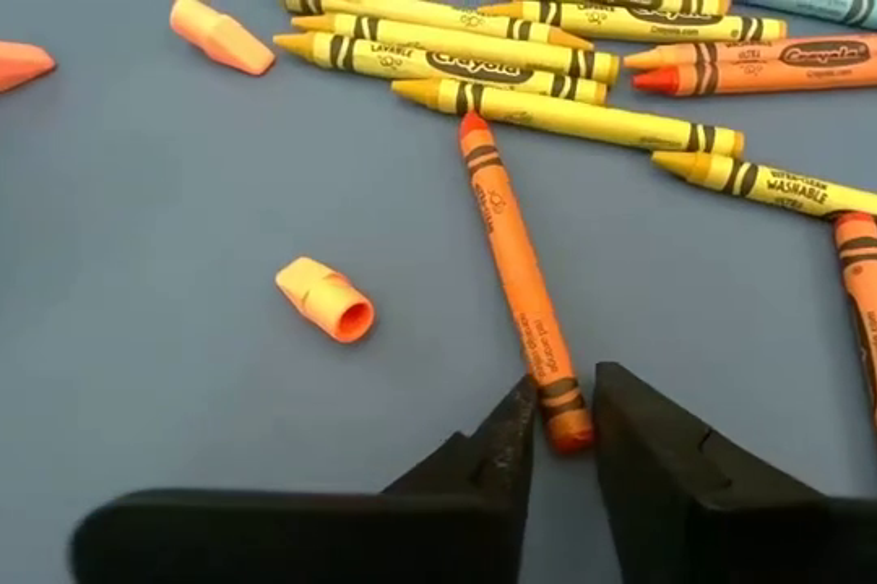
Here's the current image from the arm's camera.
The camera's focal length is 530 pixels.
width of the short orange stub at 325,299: 12 millimeters.
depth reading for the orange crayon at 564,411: 105 millimeters.
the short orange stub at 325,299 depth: 108 millimeters.
